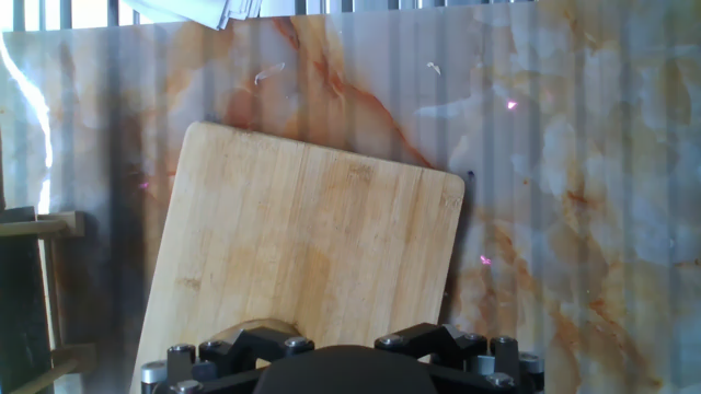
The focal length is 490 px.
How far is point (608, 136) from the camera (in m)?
0.431
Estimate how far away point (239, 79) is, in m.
0.425
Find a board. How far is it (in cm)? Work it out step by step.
Pixel: (308, 241)
Opposite edges: (159, 255), (438, 313)
Apparent size = √((438 - 159)² + (313 - 255)²) = 285 px
Real size ≈ 23.4 cm
Distance = focal length × real size / apparent size = 490 × 23.4 / 285 = 40.2 cm
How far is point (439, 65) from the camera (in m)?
0.429
